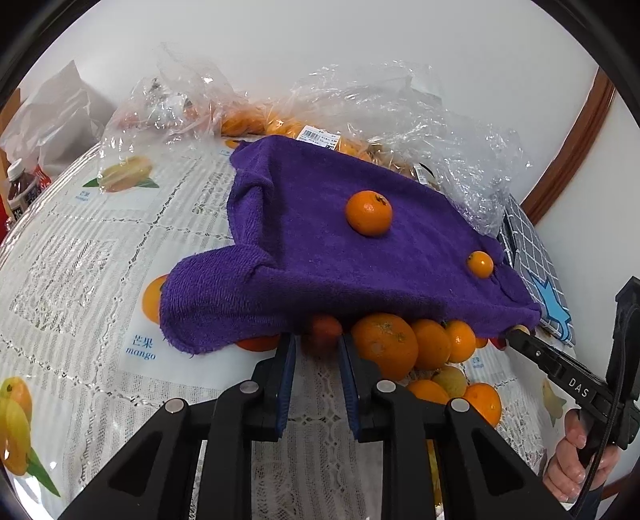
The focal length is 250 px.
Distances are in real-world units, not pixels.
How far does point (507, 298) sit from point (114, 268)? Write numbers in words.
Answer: Sixteen inches.
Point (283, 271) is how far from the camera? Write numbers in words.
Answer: Five inches.
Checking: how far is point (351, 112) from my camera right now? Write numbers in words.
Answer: Thirteen inches.
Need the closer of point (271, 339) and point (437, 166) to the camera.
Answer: Point (271, 339).
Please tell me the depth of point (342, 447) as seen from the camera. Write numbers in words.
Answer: Four inches.
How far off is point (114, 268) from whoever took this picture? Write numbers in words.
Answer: Five inches.
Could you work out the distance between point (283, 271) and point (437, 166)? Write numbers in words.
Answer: Thirteen inches.
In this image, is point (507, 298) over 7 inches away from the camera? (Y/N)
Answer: Y.
